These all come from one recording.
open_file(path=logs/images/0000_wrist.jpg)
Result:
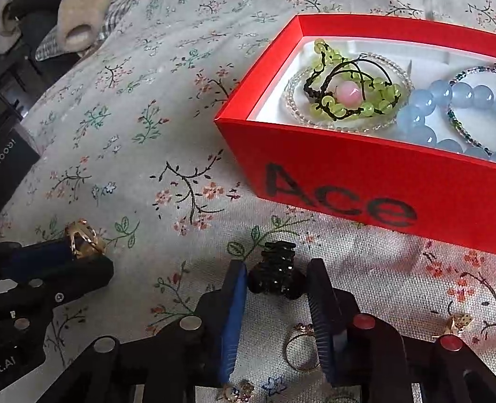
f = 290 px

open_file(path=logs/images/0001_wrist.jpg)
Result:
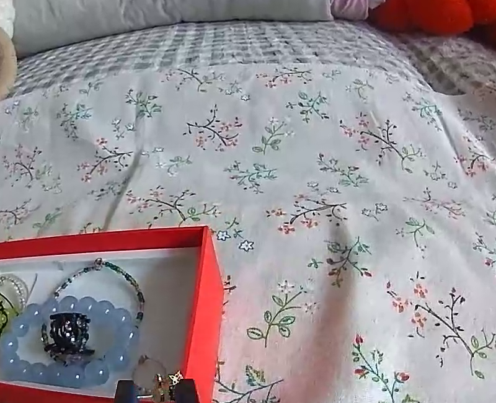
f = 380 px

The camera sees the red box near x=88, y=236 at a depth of 19.2 centimetres.
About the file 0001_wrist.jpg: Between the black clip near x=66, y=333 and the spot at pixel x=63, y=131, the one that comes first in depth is the black clip near x=66, y=333.
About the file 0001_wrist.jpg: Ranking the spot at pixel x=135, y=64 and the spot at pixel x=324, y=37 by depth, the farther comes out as the spot at pixel x=324, y=37.
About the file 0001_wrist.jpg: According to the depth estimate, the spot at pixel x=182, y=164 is 34.7 centimetres from the camera.
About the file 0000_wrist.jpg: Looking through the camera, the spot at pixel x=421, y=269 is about 10.0 centimetres away.
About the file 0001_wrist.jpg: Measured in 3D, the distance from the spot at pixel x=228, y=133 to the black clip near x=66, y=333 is 26.1 centimetres.
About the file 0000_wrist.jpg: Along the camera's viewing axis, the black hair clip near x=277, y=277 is 11.2 centimetres out.
